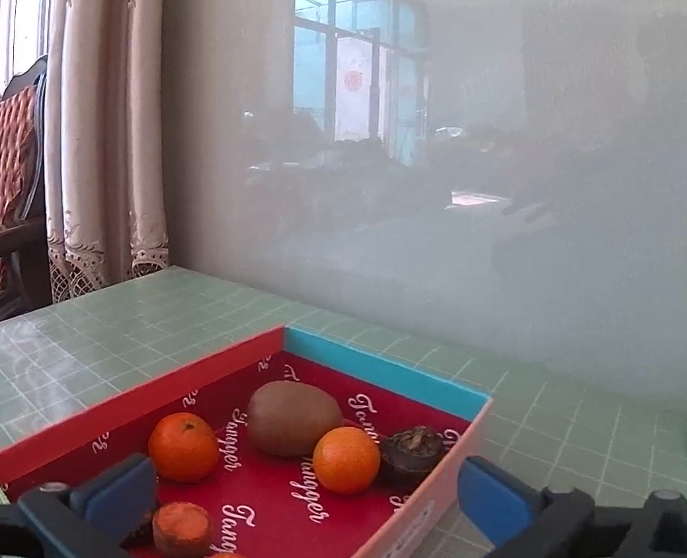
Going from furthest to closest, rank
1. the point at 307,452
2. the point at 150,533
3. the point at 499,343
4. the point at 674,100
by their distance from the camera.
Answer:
the point at 499,343, the point at 674,100, the point at 307,452, the point at 150,533

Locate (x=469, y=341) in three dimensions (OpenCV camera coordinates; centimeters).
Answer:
(13.2, 6.3, 49.8)

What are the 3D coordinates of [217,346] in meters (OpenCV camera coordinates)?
(-0.119, 0.062, 0.450)

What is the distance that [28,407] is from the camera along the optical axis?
32.0 cm

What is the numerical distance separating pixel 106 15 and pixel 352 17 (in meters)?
0.386

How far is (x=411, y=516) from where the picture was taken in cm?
19.5

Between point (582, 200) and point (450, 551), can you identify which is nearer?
point (450, 551)

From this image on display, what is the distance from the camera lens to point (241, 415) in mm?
337

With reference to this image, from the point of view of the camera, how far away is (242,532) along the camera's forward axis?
0.231 m

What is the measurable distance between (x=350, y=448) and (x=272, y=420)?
54 millimetres

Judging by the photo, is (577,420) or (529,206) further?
(529,206)

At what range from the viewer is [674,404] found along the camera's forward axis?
371 mm

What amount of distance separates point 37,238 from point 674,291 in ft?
2.923

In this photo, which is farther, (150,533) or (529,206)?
(529,206)

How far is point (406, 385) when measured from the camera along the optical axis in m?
0.311

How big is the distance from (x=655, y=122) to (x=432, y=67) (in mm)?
225

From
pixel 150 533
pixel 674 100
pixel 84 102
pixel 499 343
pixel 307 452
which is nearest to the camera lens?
pixel 150 533

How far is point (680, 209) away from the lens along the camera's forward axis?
35.2 centimetres

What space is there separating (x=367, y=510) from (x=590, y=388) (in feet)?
0.850

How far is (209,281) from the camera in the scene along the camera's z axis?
0.638 m

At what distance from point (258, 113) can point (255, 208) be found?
12.8cm

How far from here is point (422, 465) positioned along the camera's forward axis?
10.37 inches

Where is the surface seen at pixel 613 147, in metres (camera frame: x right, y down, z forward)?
(0.239, -0.123, 0.380)
